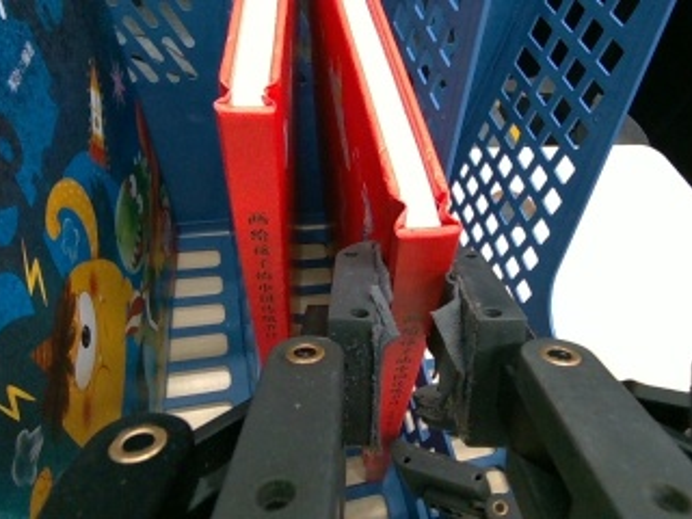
What's the camera's distance to the blue monster picture book located at 7,249, in cm?

approx. 13.3 cm

Say whether the spot at pixel 312,264 is located less than 90 cm from the camera that shot this.

yes

Tell me how far into the scene the spot at pixel 89,150 sits, measured from the camera. (Unit: cm)

approx. 19.3 cm

What is the distance between the blue monster picture book located at 7,249 and the spot at pixel 156,46, measured point to point, in cm?

approx. 15.4 cm

Let me know the depth of the spot at pixel 502,455. (Unit: cm)

approx. 30.5 cm

Tell me: the spot at pixel 156,46 or the spot at pixel 604,487, which is nearer the camera?

the spot at pixel 604,487

Find the real distance, not the image one, between the spot at pixel 604,487 and the spot at pixel 89,150. (Unit: cm)

approx. 20.6 cm

Looking at this photo, what's the depth of the spot at pixel 98,37, in cm?

approx. 20.8 cm

